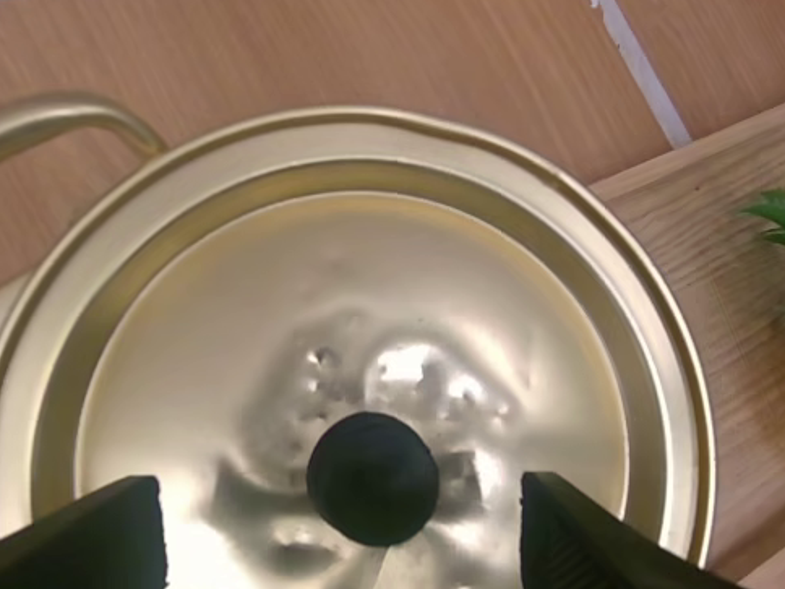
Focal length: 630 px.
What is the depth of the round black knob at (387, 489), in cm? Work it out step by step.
Real size: about 2.9 cm
Opposite edges: (320, 438), (426, 518)
Size in pixels = sqrt((426 - 320)^2 + (518 - 438)^2) = 133 px
Distance from the camera = focal length * real size / size in pixels = 630 * 2.9 / 133 = 13.7 cm
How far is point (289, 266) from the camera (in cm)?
15.2
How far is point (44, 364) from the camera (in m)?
0.136
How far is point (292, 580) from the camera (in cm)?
13.8
